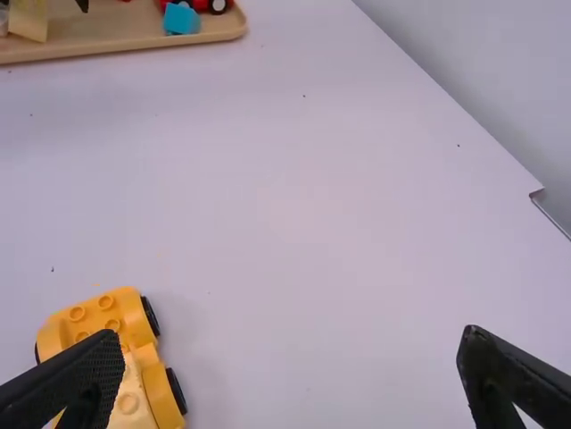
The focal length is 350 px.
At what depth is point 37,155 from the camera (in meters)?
0.293

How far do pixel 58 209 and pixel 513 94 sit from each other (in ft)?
1.512

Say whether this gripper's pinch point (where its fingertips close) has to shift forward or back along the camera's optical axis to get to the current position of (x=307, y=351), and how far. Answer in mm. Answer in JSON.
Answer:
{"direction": "forward", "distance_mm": 135}

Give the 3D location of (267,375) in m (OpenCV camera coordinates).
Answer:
(-0.012, 0.098, 0.218)

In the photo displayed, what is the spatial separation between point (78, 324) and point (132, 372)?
0.052 metres

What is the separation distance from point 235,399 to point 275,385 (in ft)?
0.083

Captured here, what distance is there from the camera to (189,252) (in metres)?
0.260

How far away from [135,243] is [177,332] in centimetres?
7.6

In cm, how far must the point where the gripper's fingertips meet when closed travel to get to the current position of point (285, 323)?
14.8

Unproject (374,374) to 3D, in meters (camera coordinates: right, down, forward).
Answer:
(0.057, 0.101, 0.227)

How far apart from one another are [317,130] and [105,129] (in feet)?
0.660

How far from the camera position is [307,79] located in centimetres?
40.6

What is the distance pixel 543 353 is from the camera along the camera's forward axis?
0.250m

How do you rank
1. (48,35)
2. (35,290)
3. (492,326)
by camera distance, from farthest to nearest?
(48,35) → (492,326) → (35,290)

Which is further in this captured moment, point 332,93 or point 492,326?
point 332,93

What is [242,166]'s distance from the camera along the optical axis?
12.40 inches

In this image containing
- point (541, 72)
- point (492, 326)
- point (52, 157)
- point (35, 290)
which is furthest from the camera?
point (541, 72)

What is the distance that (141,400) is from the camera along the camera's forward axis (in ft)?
0.560

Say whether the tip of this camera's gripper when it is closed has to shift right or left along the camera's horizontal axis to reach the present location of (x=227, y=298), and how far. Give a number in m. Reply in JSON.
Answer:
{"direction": "left", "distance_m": 0.042}

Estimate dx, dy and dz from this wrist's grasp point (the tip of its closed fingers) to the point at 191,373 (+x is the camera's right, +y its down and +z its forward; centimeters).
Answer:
(-5.9, 6.0, 11.8)

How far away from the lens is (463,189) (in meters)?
0.335

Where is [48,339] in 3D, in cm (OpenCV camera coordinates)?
(-12.8, 6.5, 18.6)

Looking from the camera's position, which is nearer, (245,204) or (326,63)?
(245,204)

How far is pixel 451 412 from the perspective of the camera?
219 mm

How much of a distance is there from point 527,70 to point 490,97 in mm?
48

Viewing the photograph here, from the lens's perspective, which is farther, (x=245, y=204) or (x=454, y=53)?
(x=454, y=53)

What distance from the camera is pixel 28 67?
0.355m
